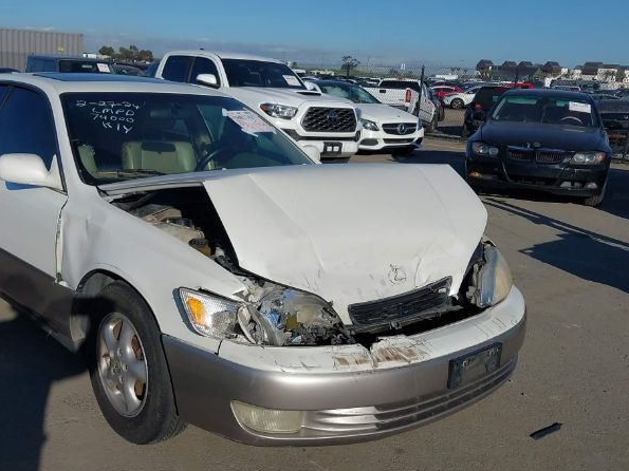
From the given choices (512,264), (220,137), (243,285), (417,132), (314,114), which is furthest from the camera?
(417,132)

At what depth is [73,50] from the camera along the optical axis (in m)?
48.1

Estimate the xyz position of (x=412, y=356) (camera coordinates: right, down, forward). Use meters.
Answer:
(0.39, 0.48, 2.88)

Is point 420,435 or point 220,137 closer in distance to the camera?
point 420,435

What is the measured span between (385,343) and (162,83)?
259 cm

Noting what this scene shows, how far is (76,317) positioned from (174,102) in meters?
1.59

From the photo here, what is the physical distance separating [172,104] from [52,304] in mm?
1479

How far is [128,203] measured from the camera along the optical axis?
11.6 feet

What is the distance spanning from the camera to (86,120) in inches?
153

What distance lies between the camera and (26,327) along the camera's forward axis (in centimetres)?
444

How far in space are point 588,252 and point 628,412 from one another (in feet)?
12.5

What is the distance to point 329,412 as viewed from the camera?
2759 mm

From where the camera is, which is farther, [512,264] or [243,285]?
[512,264]

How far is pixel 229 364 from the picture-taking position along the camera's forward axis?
267 cm

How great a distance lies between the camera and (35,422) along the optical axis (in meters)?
3.33

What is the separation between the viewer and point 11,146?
13.4ft

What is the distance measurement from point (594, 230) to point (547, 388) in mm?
5030

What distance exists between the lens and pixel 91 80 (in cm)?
428

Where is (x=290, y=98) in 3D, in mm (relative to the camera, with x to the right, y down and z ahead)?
(-390, -2165, 11305)

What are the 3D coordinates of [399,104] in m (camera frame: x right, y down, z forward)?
(2.86, -4.48, 24.60)

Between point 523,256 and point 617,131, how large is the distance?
1113cm

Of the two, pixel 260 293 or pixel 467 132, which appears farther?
pixel 467 132

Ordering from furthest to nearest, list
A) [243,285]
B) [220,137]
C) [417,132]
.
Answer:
[417,132]
[220,137]
[243,285]
